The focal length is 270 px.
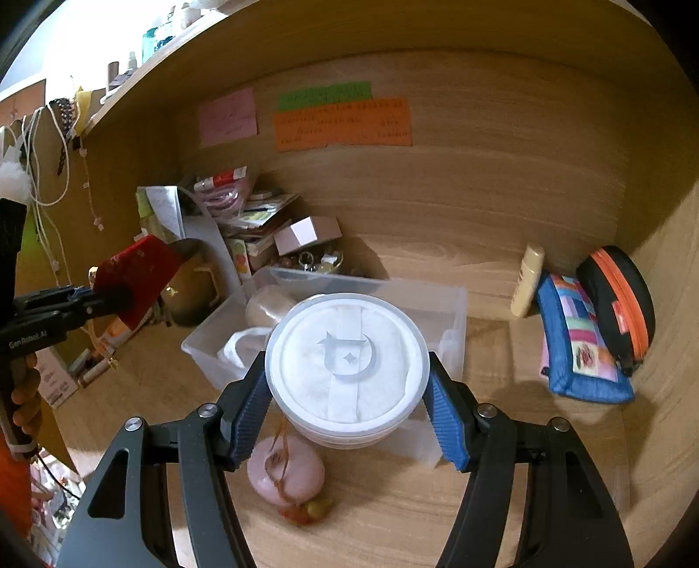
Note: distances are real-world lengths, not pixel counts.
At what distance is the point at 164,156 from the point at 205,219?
10.47 inches

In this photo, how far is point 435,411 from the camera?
8.7cm

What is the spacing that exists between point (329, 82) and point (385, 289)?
286 millimetres

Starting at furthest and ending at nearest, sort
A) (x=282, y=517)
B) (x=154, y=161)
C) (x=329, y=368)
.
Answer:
(x=154, y=161), (x=282, y=517), (x=329, y=368)

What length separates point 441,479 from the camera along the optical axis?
0.175 metres

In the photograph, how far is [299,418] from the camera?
0.084 m

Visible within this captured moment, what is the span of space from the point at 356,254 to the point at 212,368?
274 millimetres

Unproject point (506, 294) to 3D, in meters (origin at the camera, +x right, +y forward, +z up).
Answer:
(0.243, 0.357, -0.006)

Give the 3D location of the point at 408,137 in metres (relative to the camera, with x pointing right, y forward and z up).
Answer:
(0.079, 0.298, 0.195)

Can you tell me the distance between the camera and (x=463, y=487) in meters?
0.164

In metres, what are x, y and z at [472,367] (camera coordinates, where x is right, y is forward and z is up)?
(0.142, 0.271, -0.086)

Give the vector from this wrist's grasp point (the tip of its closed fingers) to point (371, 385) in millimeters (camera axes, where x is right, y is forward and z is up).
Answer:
(8, -36, 2)

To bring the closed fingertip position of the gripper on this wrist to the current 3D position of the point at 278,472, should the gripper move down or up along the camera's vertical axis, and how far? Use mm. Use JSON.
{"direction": "down", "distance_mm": 96}

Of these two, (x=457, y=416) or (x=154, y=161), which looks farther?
(x=154, y=161)

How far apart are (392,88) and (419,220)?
185 millimetres

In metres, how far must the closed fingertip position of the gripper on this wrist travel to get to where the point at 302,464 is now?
0.106

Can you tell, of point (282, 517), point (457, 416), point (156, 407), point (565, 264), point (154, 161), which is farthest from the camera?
point (154, 161)

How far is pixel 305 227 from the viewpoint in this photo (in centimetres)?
35.0

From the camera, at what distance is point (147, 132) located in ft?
1.154

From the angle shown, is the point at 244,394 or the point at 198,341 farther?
the point at 198,341

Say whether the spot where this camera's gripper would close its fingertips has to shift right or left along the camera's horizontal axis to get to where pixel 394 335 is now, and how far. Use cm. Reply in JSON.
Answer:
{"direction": "right", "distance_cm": 1.9}

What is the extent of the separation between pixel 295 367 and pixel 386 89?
0.335 m

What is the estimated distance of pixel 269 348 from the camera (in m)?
0.104

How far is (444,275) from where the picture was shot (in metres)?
0.384

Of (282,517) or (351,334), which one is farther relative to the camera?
(282,517)

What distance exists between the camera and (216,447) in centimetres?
6.2

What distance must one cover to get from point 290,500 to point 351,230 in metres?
0.356
